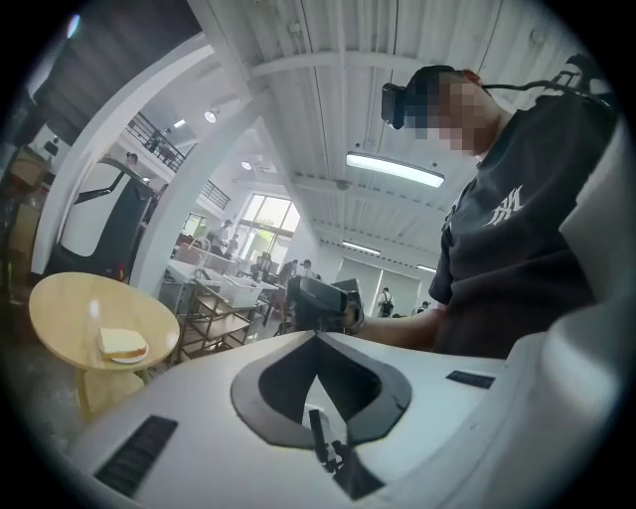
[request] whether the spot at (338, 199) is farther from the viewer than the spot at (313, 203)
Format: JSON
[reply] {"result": false}
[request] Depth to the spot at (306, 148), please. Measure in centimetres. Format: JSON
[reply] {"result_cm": 166}
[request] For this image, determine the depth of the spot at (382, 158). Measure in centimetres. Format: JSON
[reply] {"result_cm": 121}
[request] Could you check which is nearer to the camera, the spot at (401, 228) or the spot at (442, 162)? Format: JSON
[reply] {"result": "spot at (442, 162)"}
